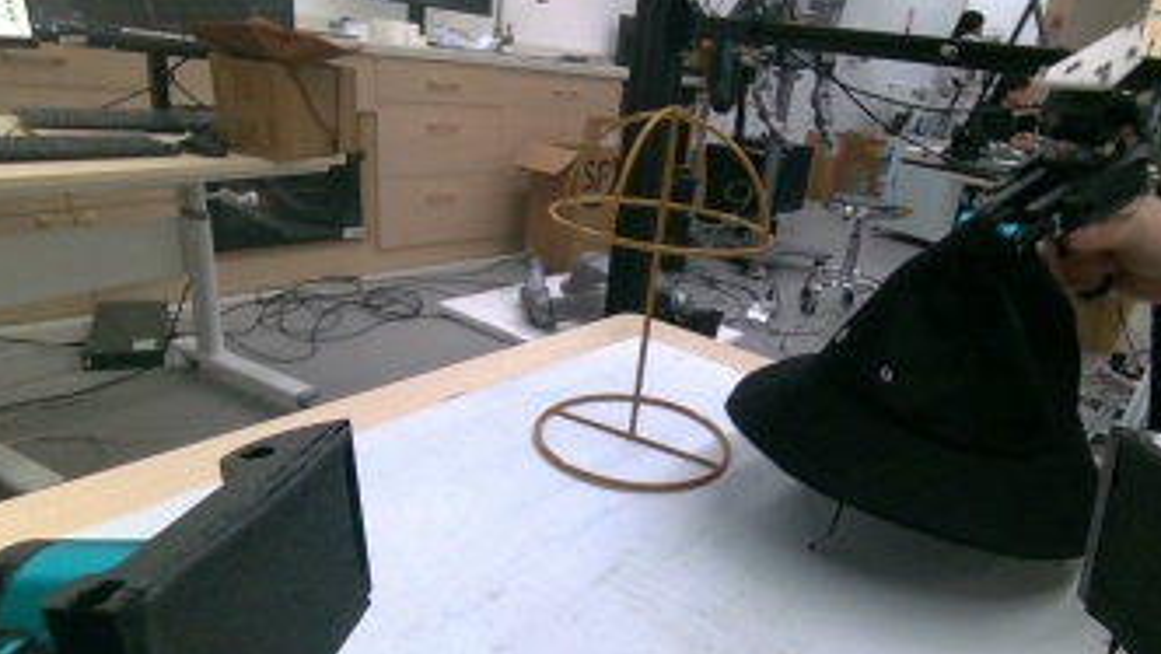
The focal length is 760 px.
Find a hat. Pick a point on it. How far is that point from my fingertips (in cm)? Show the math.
Where the fingertips would meet: at (712, 463), depth ≈ 11.4 cm
Hat: at (917, 421), depth ≈ 48.3 cm
Forward = object depth − fingertip depth = 48.3 − 11.4 = 36.9 cm
Right of the fingertips ≈ 16.2 cm
Down from the fingertips ≈ -0.2 cm
Distance = √(forward² + right² + down²) = √(36.9² + 16.2² + (-0.2)²) = 40.3 cm
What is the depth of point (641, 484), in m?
0.561
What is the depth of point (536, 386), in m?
0.706
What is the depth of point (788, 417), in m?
0.500
